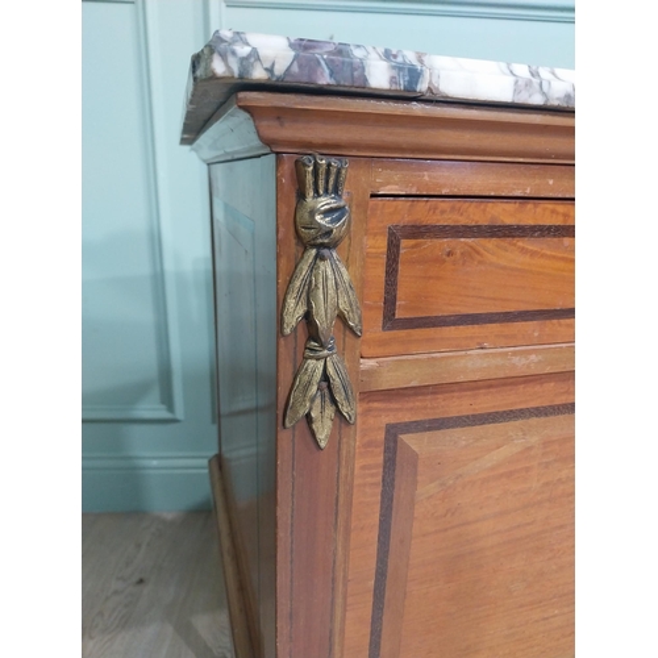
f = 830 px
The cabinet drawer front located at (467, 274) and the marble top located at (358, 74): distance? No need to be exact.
about 18 centimeters
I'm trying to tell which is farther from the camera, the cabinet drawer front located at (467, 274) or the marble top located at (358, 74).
the cabinet drawer front
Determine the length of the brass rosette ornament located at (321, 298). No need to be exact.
about 21 centimeters
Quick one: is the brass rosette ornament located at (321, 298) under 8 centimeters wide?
yes
